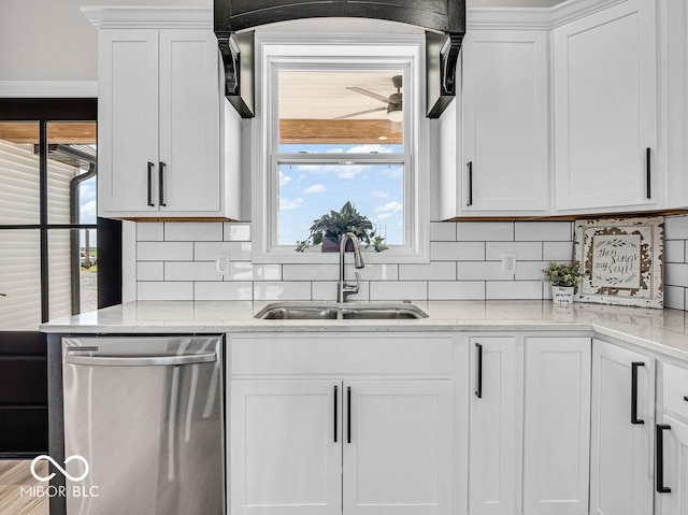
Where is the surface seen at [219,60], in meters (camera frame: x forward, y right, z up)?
(1.82, -0.54, 0.86)

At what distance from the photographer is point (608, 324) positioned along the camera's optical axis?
4.95ft

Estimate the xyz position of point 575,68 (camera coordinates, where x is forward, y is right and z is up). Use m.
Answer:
(1.76, 0.98, 0.80)

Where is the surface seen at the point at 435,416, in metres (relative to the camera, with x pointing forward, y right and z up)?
(1.54, 0.34, -0.59)

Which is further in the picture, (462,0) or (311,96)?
(311,96)

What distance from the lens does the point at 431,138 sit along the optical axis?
7.05 ft

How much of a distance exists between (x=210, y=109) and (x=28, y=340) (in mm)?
1584

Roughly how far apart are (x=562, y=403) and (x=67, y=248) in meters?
2.45

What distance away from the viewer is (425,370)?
1.54 meters

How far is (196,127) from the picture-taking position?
1.82m

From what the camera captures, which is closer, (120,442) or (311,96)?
(120,442)

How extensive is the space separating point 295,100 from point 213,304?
119cm

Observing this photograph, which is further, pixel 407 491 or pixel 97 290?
pixel 97 290

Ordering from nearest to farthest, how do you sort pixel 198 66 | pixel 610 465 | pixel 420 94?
pixel 610 465 < pixel 198 66 < pixel 420 94

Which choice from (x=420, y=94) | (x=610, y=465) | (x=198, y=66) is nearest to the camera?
(x=610, y=465)

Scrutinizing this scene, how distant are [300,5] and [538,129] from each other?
1122mm

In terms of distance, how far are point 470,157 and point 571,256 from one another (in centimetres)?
84

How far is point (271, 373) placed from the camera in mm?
1520

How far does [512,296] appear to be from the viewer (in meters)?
2.18

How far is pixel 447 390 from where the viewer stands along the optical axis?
5.06 feet

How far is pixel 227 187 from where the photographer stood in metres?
1.88

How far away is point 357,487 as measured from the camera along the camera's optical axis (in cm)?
153

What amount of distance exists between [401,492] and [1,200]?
7.93ft
